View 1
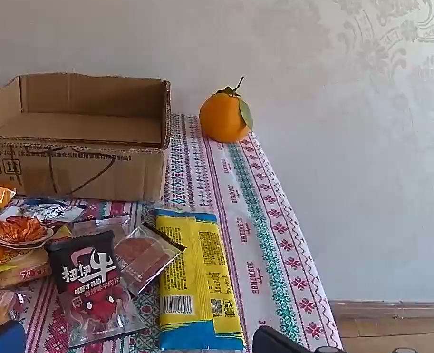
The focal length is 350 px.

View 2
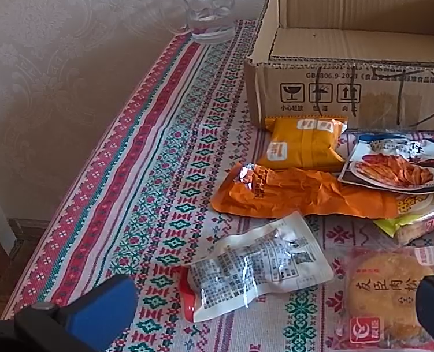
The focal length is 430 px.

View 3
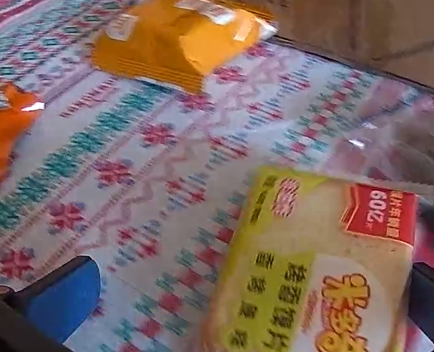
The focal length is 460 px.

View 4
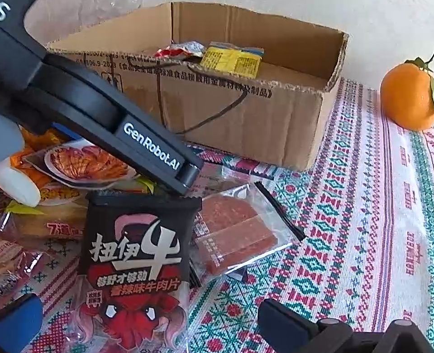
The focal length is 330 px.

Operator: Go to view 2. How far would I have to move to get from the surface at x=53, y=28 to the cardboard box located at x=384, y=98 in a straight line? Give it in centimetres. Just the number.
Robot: 56.5
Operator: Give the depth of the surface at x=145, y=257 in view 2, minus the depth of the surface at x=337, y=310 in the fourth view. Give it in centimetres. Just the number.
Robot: 15.0
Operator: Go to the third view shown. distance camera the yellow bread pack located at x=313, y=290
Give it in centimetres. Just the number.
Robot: 12.9
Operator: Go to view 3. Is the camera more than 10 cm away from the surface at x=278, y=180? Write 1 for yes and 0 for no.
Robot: 1
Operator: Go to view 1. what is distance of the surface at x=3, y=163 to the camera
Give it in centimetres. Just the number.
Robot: 32.5
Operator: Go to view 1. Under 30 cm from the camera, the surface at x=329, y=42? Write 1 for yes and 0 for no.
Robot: 0
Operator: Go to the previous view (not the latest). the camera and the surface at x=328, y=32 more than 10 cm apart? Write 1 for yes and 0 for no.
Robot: 1
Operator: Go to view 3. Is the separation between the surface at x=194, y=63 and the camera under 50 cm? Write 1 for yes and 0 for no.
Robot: 1
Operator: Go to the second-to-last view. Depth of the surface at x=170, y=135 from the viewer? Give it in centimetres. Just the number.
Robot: 20.8
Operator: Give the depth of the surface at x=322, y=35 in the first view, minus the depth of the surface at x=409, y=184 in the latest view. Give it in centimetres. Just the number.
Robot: 32.7
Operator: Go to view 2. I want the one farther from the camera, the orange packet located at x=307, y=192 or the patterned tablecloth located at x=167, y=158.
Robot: patterned tablecloth
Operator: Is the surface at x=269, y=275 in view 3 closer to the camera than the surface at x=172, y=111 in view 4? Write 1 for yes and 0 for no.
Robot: 1
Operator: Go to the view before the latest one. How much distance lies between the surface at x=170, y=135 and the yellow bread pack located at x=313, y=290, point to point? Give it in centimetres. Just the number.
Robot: 10.5
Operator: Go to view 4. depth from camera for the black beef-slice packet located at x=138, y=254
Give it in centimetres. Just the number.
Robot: 14.0
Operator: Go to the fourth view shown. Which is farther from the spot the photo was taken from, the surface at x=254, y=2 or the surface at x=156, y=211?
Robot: surface at x=254, y=2
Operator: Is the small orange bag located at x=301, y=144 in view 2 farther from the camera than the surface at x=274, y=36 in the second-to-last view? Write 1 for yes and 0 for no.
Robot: 1
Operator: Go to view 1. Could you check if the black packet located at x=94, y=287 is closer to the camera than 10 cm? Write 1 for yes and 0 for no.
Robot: 0
